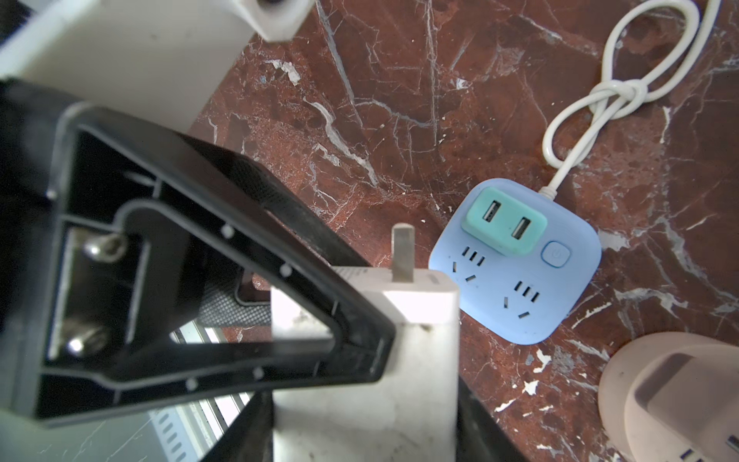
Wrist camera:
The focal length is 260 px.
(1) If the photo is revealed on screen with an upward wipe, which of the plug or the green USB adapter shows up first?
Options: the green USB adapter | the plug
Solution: the plug
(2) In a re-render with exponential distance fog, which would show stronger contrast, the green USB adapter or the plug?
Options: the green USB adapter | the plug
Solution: the plug
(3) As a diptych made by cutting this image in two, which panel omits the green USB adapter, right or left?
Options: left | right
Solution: left
